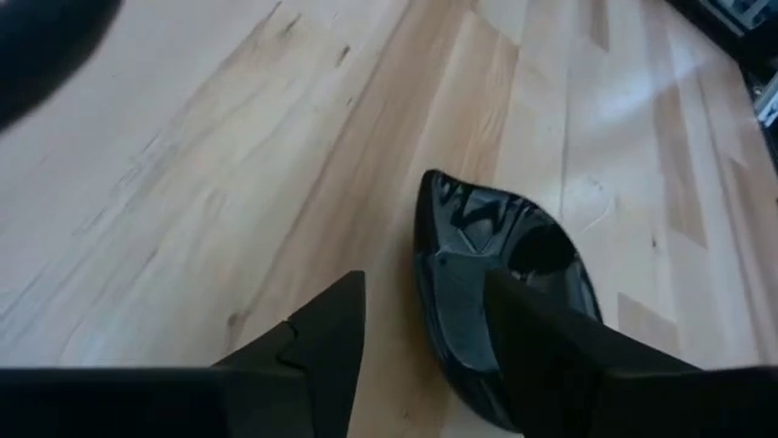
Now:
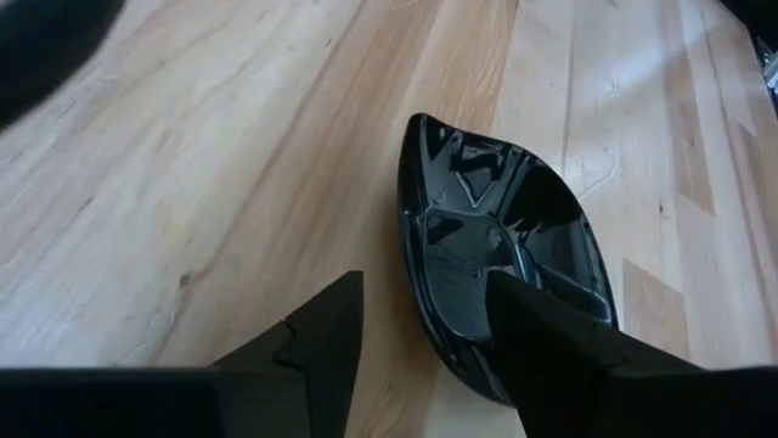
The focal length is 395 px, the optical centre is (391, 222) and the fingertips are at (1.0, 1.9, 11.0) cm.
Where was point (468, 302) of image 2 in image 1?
[476, 335]
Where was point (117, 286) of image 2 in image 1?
[178, 327]
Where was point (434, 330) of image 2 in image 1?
[445, 360]
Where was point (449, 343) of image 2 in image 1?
[458, 374]
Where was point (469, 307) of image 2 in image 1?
[476, 340]
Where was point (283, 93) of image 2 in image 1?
[311, 150]
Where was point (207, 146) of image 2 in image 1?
[248, 202]
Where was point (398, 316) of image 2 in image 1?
[413, 354]
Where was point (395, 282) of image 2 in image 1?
[410, 320]
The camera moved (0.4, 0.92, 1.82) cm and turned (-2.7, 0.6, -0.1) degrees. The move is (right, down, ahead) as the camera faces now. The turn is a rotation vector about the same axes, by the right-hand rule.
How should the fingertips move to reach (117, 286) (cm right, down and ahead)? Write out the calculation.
In image 1: (178, 327)
Lens distortion: small
With the camera's turn undone = (178, 327) rotated by (2.7, -0.6, 0.1) degrees = (175, 307)
Parallax in x = 175 − 117 = 58 px
Pixels from centre = 175 − 391 = -216 px
Depth = (focal length × move right − pixels from centre × move ahead) / parallax = (395 × 0.4 − (-216) × 1.82) / 58 = (158 − (-393.12)) / 58 = 551.12 / 58 = 9.5 cm
Right of the camera = (x − centre x) × depth / focal length = (117 − 391) × 9.5 / 395 = -6.6 cm
Down from the camera = (y − centre y) × depth / focal length = (286 − 222) × 9.5 / 395 = 1.5 cm
Offset = (right, down, depth) − fingertips = (-6.6, 1.5, 9.5) − (1.0, 1.9, 11.0) = (-7.6, -0.4, -1.5) cm
Between the fingers? no
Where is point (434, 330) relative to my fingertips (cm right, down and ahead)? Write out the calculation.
In image 1: (445, 360)
Lens distortion: small
With the camera's turn undone = (445, 360) rotated by (2.7, -0.6, 0.1) degrees = (440, 339)
Parallax in y = 339 − 330 = 9 px, too small to triangulate
Depth by eye ≈ 10.4 cm
Right of the camera = (x − centre x) × depth / focal length = (434 − 391) × 10.4 / 395 = 1.1 cm
Down from the camera = (y − centre y) × depth / focal length = (330 − 222) × 10.4 / 395 = 2.8 cm
Offset = (right, down, depth) − fingertips = (1.1, 2.8, 10.4) − (1.0, 1.9, 11.0) = (0.1, 0.9, -0.6) cm
Between the fingers? yes
